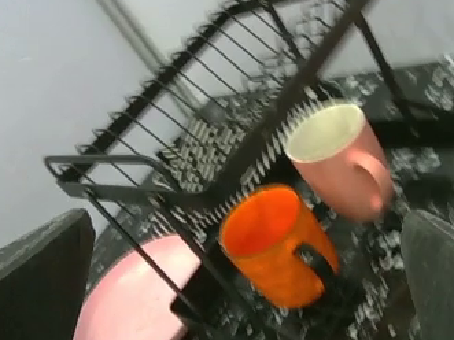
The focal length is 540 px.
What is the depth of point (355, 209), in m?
0.527
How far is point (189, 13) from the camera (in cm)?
91.9
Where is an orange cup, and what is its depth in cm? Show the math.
Pixel: (281, 276)
Opposite edges: (243, 202), (320, 295)
Apparent size = √((320 − 243)² + (295 − 202)²) = 121 px
Actual size ≈ 11.1 cm
Depth = focal length × actual size / apparent size = 540 × 11.1 / 121 = 49.5 cm
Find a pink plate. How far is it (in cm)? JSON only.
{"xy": [126, 325], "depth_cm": 65.3}
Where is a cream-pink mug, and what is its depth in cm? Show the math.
Pixel: (333, 147)
Opposite edges: (313, 112), (372, 219)
Apparent size = √((372 − 313)² + (219 − 112)²) = 122 px
Actual size ≈ 12.1 cm
Depth = focal length × actual size / apparent size = 540 × 12.1 / 122 = 53.6 cm
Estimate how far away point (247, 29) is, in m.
0.880
